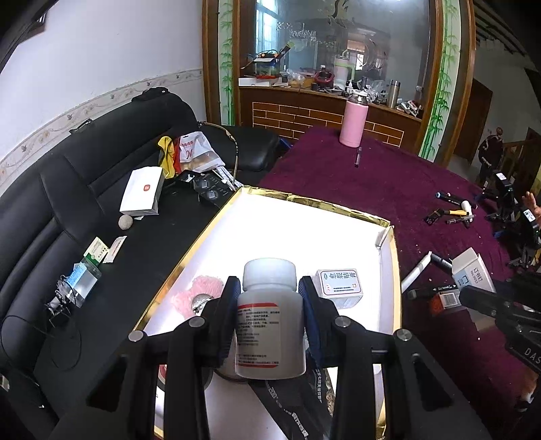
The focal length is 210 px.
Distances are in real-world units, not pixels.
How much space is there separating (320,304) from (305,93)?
126.0cm

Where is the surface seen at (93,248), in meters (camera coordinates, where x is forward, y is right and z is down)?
(0.603, -0.699, 0.082)

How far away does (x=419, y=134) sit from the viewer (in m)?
0.945

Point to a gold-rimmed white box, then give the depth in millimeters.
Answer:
(318, 203), 287 millimeters

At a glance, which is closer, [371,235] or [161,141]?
[371,235]

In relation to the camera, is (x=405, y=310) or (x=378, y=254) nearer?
(x=405, y=310)

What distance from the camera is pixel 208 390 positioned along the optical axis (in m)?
0.143

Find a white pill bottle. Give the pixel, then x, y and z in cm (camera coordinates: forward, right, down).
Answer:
(271, 315), at (8.7, 0.1, 3.9)

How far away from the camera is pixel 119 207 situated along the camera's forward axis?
74.4 cm

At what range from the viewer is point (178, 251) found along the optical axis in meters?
0.694

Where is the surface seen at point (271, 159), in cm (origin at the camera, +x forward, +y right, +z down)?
(114.4, 0.8, -38.8)

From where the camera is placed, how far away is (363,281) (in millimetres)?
239

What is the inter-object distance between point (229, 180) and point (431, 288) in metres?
0.927

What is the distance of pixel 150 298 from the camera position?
55.8 cm

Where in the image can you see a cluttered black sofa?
(68, 203)

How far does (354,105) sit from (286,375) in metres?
0.627

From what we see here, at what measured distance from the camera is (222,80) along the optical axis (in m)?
1.257

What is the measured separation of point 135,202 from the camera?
0.749 metres

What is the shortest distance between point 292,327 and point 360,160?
1.738 feet

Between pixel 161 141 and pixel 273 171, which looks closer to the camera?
pixel 273 171
